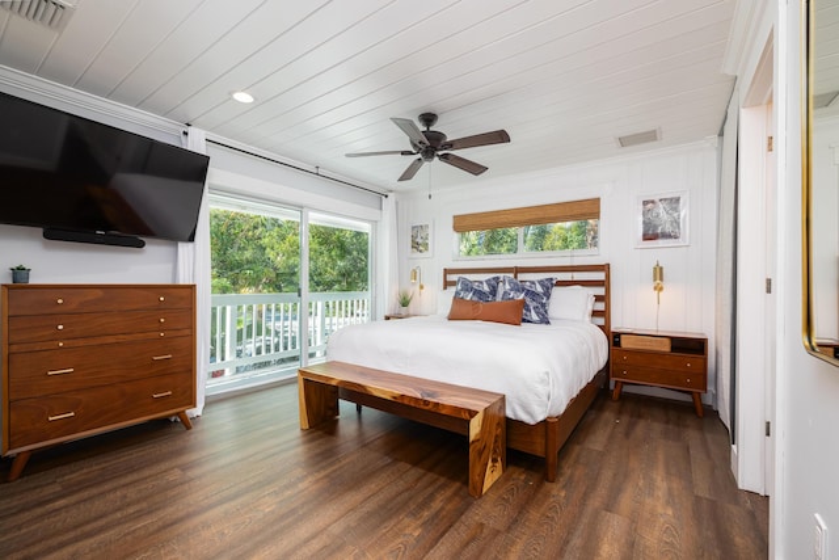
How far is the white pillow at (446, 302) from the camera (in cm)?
436.7
